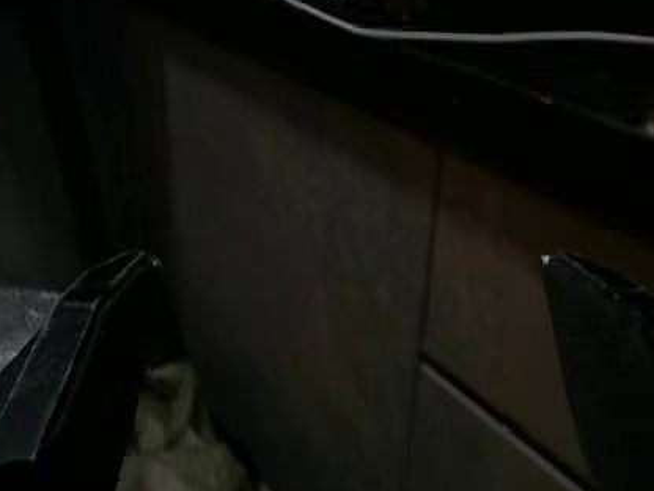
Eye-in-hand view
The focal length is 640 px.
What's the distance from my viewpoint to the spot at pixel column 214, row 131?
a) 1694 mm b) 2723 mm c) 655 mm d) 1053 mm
c) 655 mm
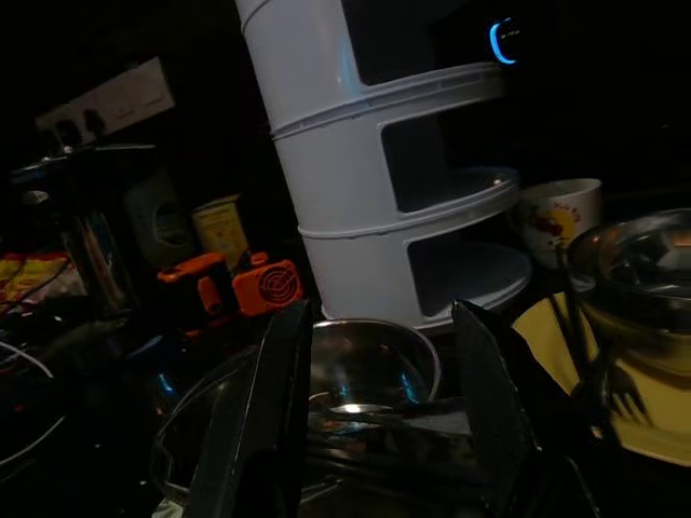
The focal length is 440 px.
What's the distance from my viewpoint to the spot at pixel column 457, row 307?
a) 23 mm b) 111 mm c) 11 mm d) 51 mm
b) 111 mm
